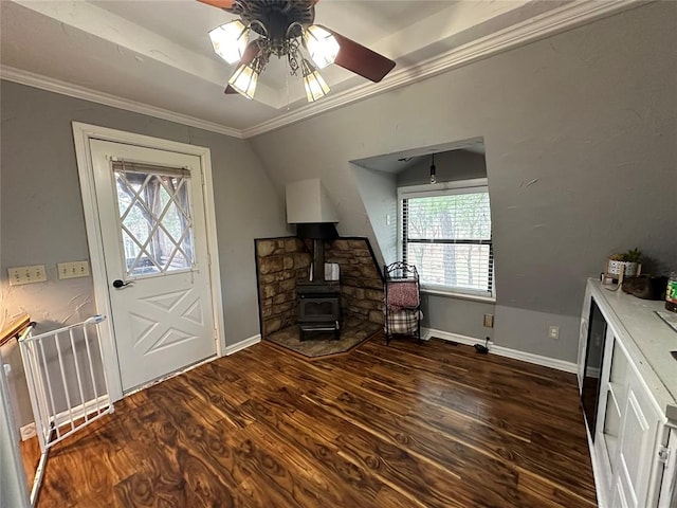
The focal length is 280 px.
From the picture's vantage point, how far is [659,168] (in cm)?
159

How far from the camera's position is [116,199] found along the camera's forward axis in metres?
2.23

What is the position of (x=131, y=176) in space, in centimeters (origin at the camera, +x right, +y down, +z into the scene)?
(-169, -63, 231)

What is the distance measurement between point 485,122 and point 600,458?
2.03 meters

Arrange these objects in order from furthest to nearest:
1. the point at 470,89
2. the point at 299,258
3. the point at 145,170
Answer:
the point at 299,258
the point at 145,170
the point at 470,89

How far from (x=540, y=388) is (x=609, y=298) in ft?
3.41

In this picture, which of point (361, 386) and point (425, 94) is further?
point (361, 386)

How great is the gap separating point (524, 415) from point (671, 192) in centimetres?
167

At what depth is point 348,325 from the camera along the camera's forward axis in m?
3.74

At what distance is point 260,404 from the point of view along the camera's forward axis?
2217 mm

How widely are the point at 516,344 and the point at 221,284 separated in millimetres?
3049

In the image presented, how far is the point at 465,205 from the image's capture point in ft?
10.0

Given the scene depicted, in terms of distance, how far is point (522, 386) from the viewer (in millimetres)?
2350

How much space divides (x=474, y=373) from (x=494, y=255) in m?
1.08

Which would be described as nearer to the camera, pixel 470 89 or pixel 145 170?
pixel 470 89

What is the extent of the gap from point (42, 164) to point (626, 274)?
3905mm

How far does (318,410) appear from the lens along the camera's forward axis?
2.13 m

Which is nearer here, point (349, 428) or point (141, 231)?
point (349, 428)

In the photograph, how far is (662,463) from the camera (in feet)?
2.72

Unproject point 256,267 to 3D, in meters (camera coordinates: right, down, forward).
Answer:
(-0.96, 0.15, 3.32)

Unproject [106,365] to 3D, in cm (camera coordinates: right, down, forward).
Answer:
(-182, 87, 222)

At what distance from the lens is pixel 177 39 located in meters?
1.67

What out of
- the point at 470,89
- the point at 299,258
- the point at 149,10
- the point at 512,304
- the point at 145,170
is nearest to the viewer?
the point at 149,10
